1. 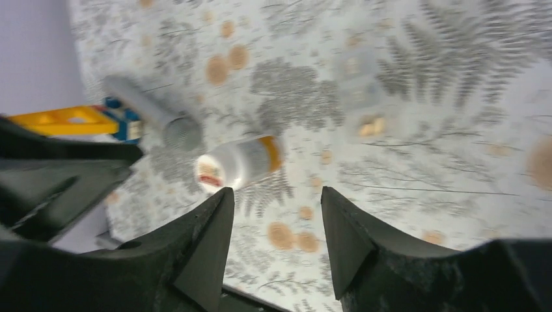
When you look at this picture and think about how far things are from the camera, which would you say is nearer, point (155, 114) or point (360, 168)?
In the depth comparison of point (155, 114) and point (360, 168), the closer one is point (360, 168).

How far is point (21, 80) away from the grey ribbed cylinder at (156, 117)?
The 3D distance between point (21, 80) and the grey ribbed cylinder at (156, 117) comes to 387 mm.

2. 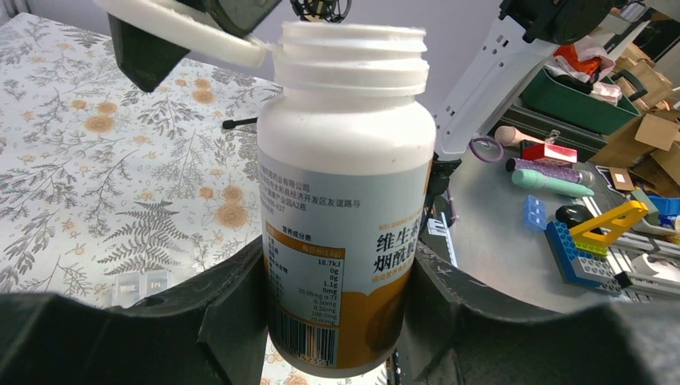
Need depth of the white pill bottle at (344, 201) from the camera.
Seen from the camera, the white pill bottle at (344, 201) lies at a depth of 82 mm.

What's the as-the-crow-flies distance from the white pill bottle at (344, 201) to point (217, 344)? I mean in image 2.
Taking depth into account, the white pill bottle at (344, 201) and point (217, 344) are 43 mm apart.

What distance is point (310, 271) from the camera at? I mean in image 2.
The scene depth at point (310, 271) is 93 mm.

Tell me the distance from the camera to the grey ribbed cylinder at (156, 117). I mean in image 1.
Relative to the camera, the grey ribbed cylinder at (156, 117) sits at a depth of 409 mm.

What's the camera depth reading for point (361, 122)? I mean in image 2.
The estimated depth of point (361, 122) from the camera is 78 mm.

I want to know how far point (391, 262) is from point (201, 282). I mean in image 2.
The vector from point (391, 262) to point (201, 282) has a length of 51 mm.

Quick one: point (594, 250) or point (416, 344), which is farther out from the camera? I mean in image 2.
Looking at point (416, 344) and point (594, 250), the one further back is point (594, 250).

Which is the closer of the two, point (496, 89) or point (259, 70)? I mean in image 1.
Comparing point (496, 89) with point (259, 70), the nearer to the camera is point (496, 89).

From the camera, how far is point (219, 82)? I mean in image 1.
Looking through the camera, point (219, 82) is about 379 mm away.

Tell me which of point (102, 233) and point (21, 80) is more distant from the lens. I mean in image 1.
Measured from the camera, the farther of point (102, 233) and point (21, 80) is point (102, 233).

